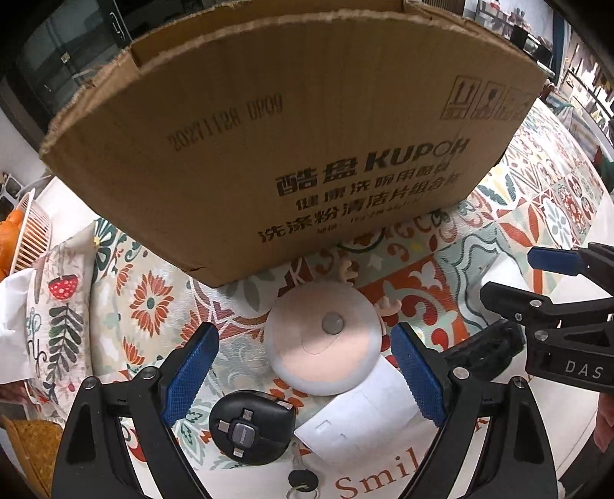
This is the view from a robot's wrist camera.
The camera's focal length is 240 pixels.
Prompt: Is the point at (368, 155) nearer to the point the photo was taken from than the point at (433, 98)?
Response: no

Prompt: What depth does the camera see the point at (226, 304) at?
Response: In camera coordinates, the point at (226, 304) has a depth of 6.5 in.

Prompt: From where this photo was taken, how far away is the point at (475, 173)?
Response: In this image, the depth of the point at (475, 173) is roughly 5.0 in.

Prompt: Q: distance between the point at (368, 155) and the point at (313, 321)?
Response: The straight-line distance between the point at (368, 155) and the point at (313, 321) is 3.4 in.

